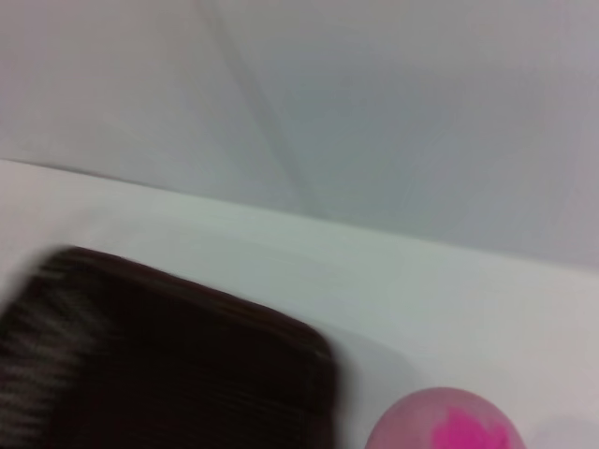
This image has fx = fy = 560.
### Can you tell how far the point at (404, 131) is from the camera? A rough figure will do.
37 cm

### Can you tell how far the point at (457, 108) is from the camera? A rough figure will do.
33 cm

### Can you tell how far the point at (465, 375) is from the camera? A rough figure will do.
44 cm

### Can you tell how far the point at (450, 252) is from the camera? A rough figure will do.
51 cm

